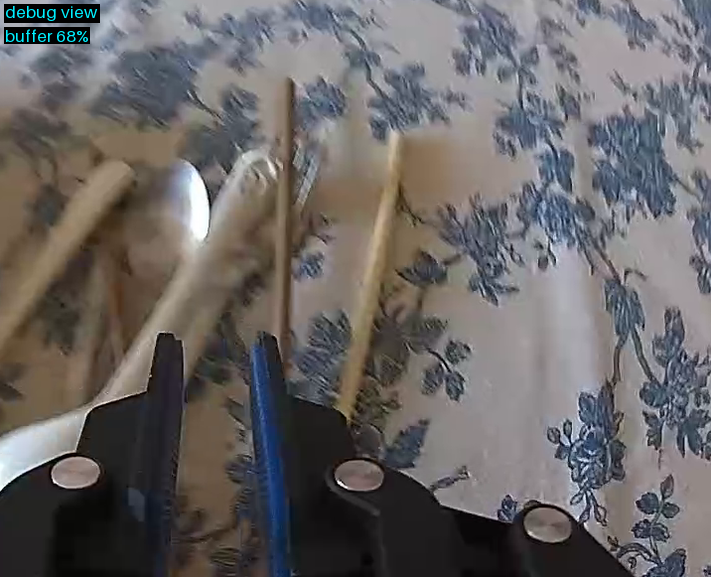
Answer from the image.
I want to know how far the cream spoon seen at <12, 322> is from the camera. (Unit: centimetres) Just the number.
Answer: 19.3
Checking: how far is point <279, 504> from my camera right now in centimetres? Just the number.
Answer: 8.2
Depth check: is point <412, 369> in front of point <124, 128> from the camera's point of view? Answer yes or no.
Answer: Yes.
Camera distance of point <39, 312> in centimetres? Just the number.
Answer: 19.8
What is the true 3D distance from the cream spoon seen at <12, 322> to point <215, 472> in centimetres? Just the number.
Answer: 9.1
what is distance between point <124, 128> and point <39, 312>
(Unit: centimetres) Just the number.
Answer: 9.3
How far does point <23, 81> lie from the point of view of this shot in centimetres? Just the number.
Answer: 25.5
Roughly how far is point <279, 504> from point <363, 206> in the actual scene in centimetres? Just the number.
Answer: 16.7
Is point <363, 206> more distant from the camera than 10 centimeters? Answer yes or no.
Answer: Yes.
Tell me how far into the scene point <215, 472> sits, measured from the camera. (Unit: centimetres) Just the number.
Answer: 18.0
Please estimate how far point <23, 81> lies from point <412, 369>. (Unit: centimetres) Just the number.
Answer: 22.7
